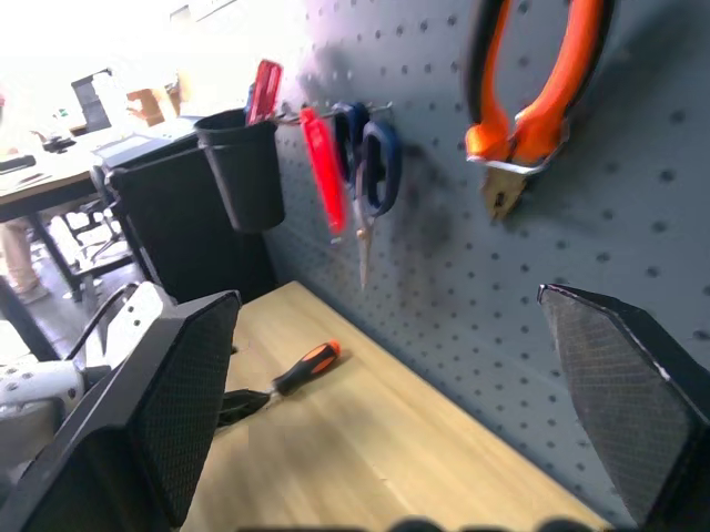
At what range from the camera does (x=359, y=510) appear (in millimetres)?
342

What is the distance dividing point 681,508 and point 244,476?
1.286 feet

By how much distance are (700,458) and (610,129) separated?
181 millimetres

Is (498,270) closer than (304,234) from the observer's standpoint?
Yes

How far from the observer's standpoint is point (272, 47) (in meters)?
0.457

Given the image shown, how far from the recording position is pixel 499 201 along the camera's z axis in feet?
0.861

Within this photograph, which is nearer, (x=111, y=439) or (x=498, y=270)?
(x=111, y=439)

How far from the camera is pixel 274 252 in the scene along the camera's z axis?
78.3 cm

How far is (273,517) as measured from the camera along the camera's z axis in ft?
1.158

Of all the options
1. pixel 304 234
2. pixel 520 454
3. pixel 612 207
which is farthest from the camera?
pixel 304 234

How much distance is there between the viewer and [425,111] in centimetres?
30.0

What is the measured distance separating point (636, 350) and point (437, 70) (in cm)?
24.8

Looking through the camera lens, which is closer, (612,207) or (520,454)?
(612,207)

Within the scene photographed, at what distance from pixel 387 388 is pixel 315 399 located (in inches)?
3.00

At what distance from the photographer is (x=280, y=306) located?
61.9 centimetres

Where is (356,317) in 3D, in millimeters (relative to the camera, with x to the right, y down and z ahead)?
(11, 69, 570)

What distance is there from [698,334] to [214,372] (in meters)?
0.225

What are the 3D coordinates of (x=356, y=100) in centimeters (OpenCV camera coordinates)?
(0.7, -13.6, 36.1)

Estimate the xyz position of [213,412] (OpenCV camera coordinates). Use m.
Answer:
(-0.027, 0.030, 0.086)

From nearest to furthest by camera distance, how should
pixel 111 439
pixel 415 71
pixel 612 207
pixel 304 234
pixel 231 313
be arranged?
pixel 111 439, pixel 231 313, pixel 612 207, pixel 415 71, pixel 304 234

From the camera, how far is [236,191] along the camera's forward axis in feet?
1.545

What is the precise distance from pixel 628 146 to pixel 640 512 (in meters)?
0.177

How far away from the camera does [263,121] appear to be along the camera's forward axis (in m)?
0.430
